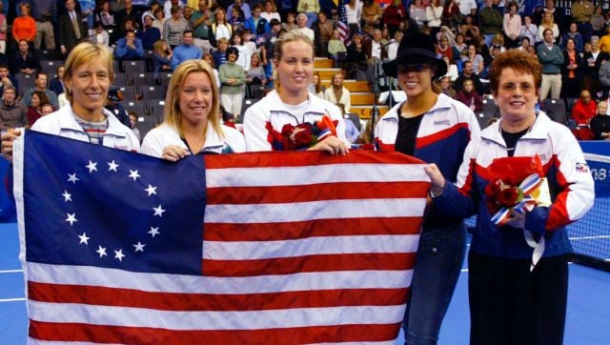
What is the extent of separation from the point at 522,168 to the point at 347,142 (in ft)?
3.17

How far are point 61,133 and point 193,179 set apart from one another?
2.31 ft

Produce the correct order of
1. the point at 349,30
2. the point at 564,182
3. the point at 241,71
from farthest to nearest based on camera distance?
1. the point at 349,30
2. the point at 241,71
3. the point at 564,182

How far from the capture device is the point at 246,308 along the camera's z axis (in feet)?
14.3

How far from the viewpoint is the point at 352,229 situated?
4.44m

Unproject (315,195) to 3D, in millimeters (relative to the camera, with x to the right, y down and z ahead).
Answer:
(52, 120, 4418)

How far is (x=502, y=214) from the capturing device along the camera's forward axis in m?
3.98

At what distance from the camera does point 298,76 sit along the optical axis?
450 cm

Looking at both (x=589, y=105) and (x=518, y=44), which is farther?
(x=518, y=44)

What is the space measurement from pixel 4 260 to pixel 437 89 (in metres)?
6.52

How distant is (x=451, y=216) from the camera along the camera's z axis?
4418 mm

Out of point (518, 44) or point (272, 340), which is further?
point (518, 44)

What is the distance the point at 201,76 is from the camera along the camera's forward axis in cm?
430

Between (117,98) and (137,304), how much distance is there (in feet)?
33.7

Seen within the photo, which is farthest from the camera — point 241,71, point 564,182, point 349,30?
point 349,30

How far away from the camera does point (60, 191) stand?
421 cm

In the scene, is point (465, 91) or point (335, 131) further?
point (465, 91)

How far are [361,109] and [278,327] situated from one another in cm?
1476

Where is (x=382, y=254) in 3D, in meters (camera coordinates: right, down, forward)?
(0.40, 0.43, 4.45)

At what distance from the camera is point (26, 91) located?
15.3 meters

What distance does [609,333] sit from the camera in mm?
7168

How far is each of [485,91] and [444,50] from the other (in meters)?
1.39

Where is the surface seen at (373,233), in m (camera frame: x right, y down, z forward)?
(0.35, 0.31, 4.45)
